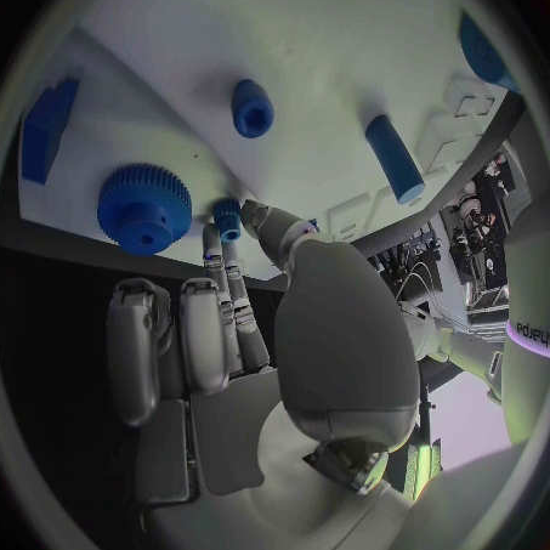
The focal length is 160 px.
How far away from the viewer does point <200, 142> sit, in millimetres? The camera is 69 mm from point <200, 142>.
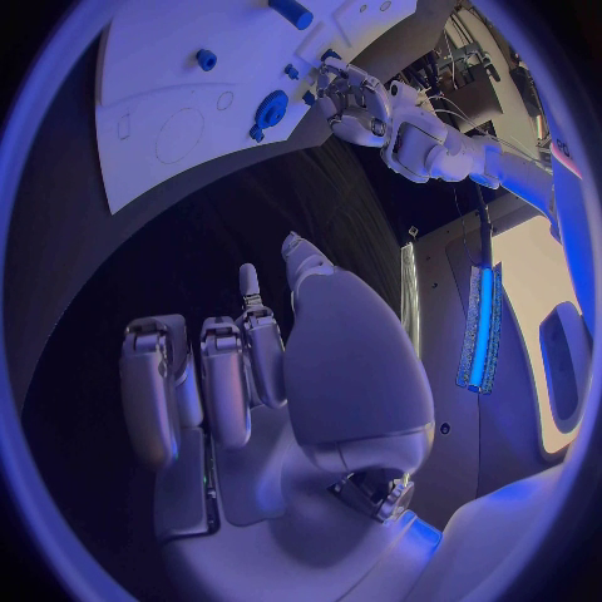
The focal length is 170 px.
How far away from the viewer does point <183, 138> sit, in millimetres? The camera is 135 mm from point <183, 138>.
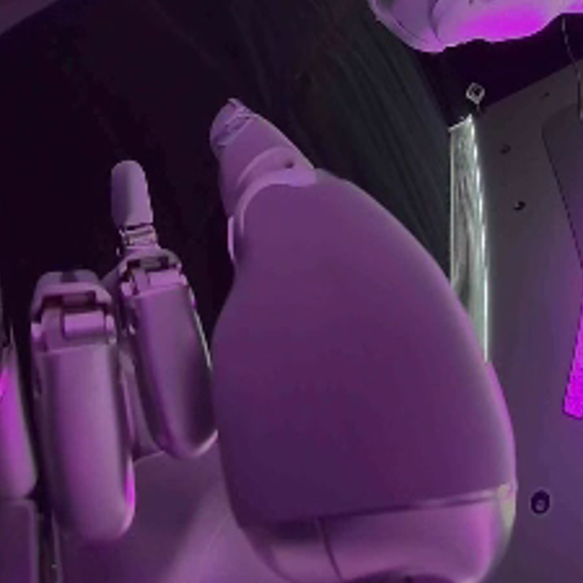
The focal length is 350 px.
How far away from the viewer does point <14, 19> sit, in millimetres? The camera is 196 mm from point <14, 19>.
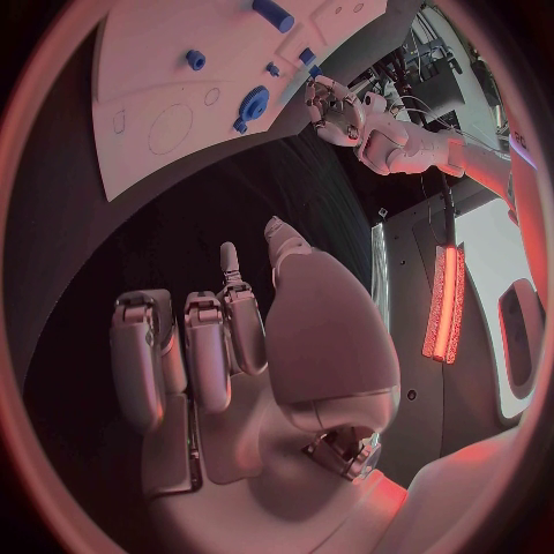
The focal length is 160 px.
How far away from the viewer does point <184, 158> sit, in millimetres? The camera is 219 mm from point <184, 158>.
